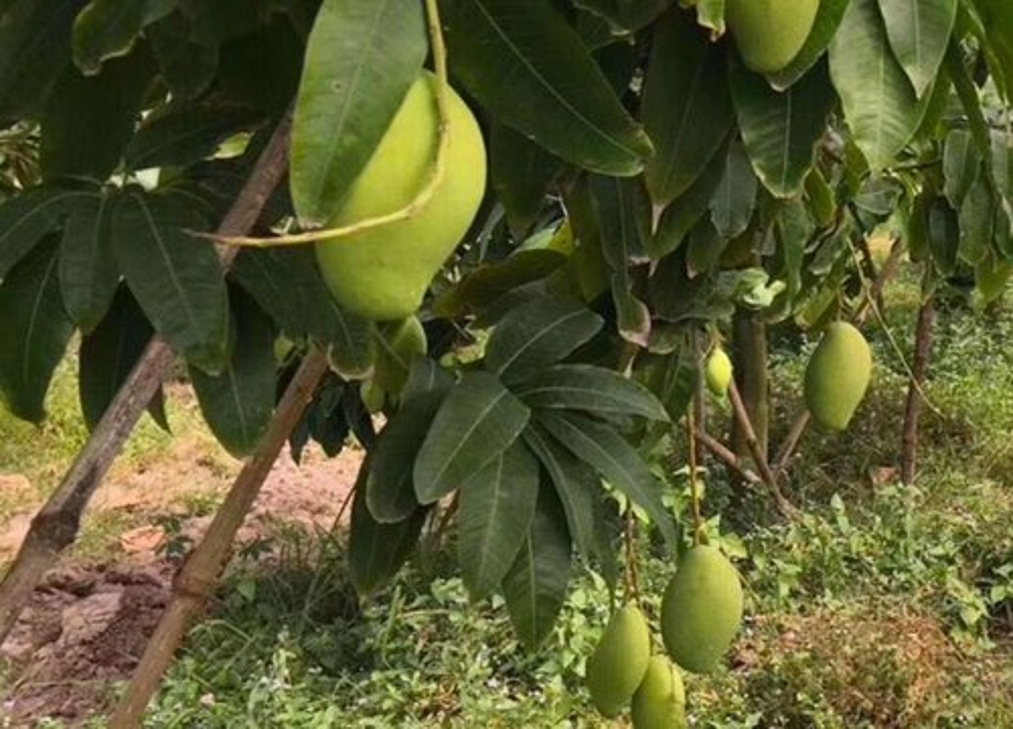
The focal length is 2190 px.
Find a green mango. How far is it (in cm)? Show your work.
Location: (394, 187)
Edge pixels: (359, 314), (458, 96)
Apparent span = √((458 - 359)² + (314 - 96)²) = 239 px
Real span ≈ 13.3 cm
Distance = focal length × real span / apparent span = 2190 × 13.3 / 239 = 121.9 cm
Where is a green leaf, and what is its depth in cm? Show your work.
Location: (683, 106)
Edge pixels: (671, 201), (687, 13)
Apparent span = √((687 - 671)² + (201 - 13)²) = 189 px
Real span ≈ 13.2 cm
Distance = focal length × real span / apparent span = 2190 × 13.2 / 189 = 153.0 cm
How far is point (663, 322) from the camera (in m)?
1.967
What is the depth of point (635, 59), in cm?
162.2
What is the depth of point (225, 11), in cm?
137.1
